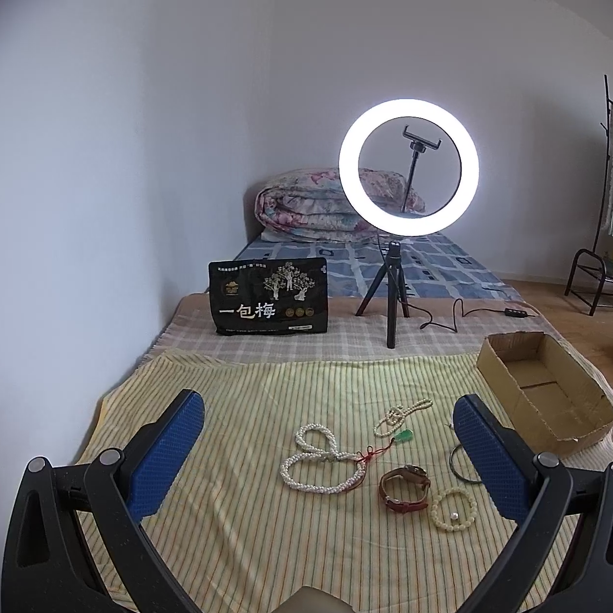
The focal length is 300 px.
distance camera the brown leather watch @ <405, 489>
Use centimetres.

That's 30.3 centimetres.

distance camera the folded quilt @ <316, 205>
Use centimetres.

That's 124.2 centimetres.

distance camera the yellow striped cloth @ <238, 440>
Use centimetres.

That's 36.0 centimetres.

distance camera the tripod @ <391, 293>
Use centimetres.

That's 58.6 centimetres.

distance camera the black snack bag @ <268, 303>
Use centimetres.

That's 58.7 centimetres.

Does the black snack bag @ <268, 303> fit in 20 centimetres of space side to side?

yes

